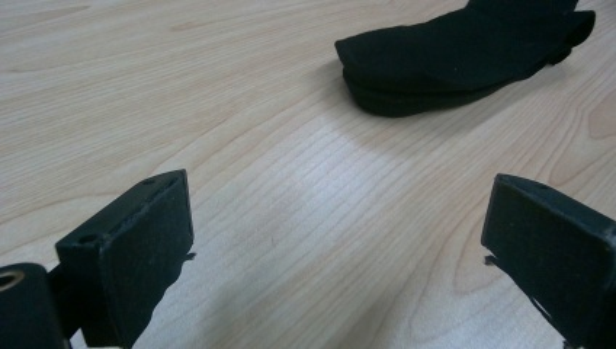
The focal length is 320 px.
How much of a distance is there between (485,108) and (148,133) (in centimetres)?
20.0

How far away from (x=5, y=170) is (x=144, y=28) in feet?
0.407

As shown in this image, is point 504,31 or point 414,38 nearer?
point 414,38

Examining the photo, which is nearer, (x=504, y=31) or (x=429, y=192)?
(x=429, y=192)

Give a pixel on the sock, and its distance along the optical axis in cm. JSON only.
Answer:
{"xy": [465, 58], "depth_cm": 20.7}

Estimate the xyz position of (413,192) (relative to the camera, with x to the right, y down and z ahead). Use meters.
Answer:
(0.051, 0.009, 0.154)

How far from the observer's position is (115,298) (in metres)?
0.061

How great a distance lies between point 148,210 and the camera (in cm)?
7.1

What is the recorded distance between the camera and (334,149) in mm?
166

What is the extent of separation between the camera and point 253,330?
0.110m

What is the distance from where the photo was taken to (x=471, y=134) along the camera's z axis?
18.5 cm

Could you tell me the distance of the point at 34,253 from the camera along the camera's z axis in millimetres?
117

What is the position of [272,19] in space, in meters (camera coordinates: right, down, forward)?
(-0.027, -0.116, 0.235)

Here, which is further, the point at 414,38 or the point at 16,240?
the point at 414,38

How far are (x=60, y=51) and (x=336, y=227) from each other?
0.194m

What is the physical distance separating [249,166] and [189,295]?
6.3 centimetres

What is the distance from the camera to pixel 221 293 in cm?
11.7

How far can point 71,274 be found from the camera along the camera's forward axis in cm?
5.7
